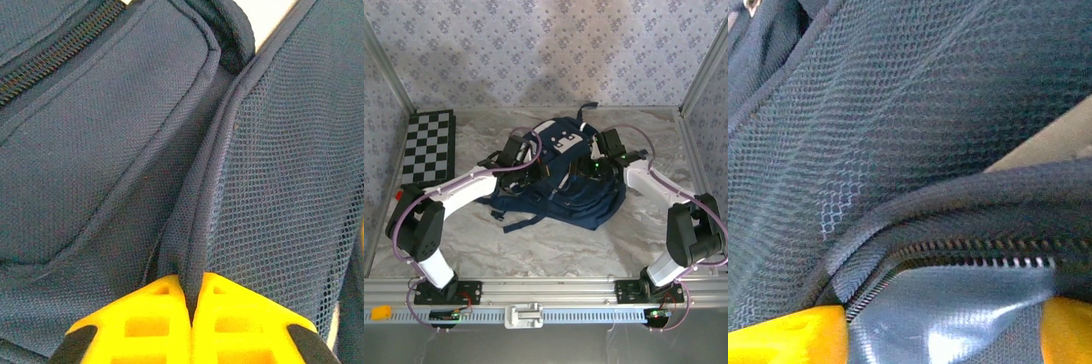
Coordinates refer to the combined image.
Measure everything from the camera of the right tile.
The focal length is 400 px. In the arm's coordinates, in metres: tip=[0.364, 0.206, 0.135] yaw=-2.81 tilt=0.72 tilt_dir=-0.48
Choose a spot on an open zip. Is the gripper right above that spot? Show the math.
Open zip: pixel (1019, 251)
Going straight down, the gripper lands at: (943, 319)
Gap right in the picture ≈ 0.024 m
Gap up in the picture ≈ 0.019 m
Picture right, in the arm's axes = (cos(yaw), sin(yaw)) = (cos(-2.81), sin(-2.81)) = (-0.946, -0.326)
Picture up, in the arm's axes = (-sin(yaw), cos(yaw)) = (0.326, -0.946)
Move = gap right * picture right + gap up * picture up = 0.024 * (-0.946, -0.326) + 0.019 * (0.326, -0.946) = (-0.017, -0.026) m
New position = tip + move = (0.364, 0.206) + (-0.017, -0.026) = (0.347, 0.180) m
Length of the move = sqrt((-0.017)^2 + (-0.026)^2) = 0.031 m
Lined up (within 0.02 m)? 0.031 >= 0.02, so no
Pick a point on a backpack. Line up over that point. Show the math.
Backpack: pixel (1019, 54)
Going straight down, the gripper lands at: (943, 319)
Gap right in the picture ≈ 0.022 m
Gap up in the picture ≈ 0.056 m
Picture right, in the arm's axes = (cos(yaw), sin(yaw)) = (cos(-2.81), sin(-2.81)) = (-0.946, -0.326)
Picture up, in the arm's axes = (-sin(yaw), cos(yaw)) = (0.326, -0.946)
Move = gap right * picture right + gap up * picture up = 0.022 * (-0.946, -0.326) + 0.056 * (0.326, -0.946) = (-0.003, -0.060) m
New position = tip + move = (0.364, 0.206) + (-0.003, -0.060) = (0.361, 0.146) m
Length of the move = sqrt((-0.003)^2 + (-0.060)^2) = 0.060 m
Lined up to begin with (within 0.02 m)? 0.060 >= 0.02, so no
